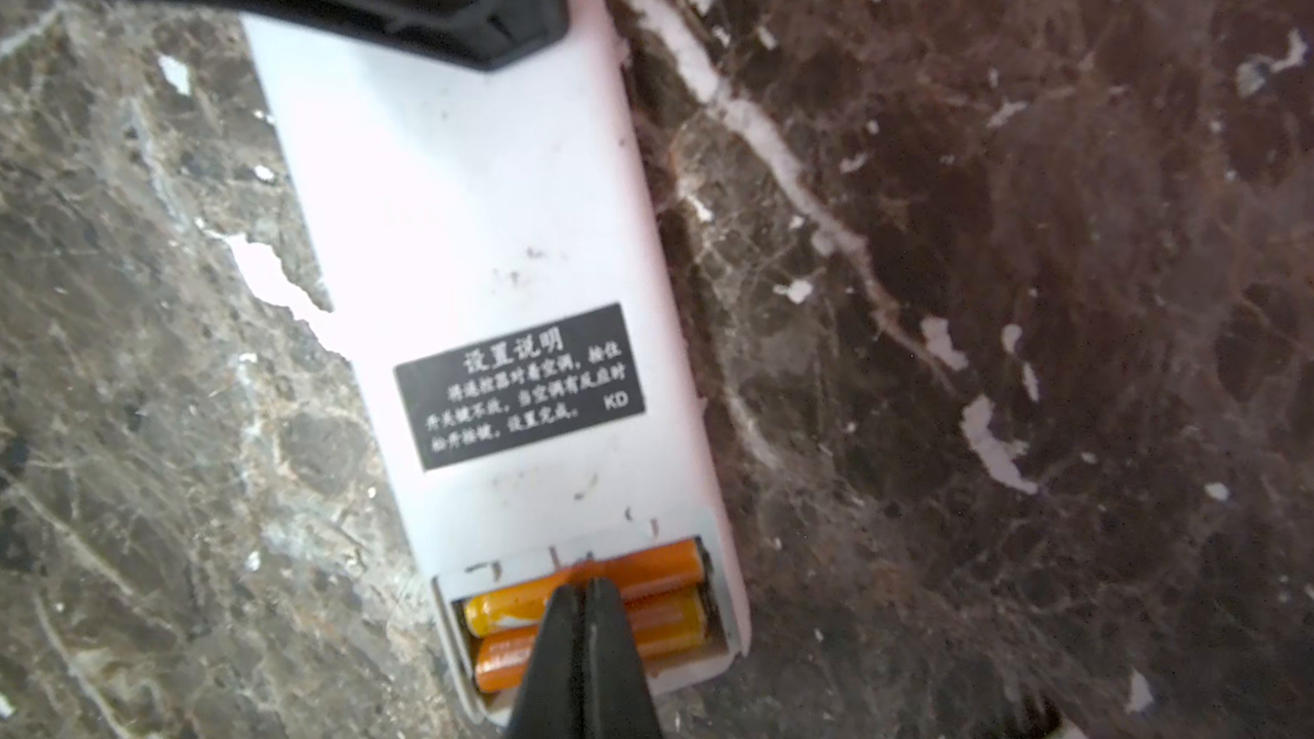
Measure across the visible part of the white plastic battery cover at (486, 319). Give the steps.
Physical size ~ 5.1 cm
Opposite edges: (351, 362), (664, 263)
Size in the image = sqrt((664 - 351)**2 + (362 - 263)**2) = 328 px
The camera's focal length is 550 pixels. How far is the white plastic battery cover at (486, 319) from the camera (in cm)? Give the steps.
Depth = focal length * physical size / size in the image = 550 * 5.1 / 328 = 8.6 cm
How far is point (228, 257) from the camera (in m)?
0.104
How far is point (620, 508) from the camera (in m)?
0.089
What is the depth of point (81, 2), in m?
0.099
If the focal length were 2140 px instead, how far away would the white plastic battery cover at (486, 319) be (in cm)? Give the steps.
Depth = focal length * physical size / size in the image = 2140 * 5.1 / 328 = 33.3 cm
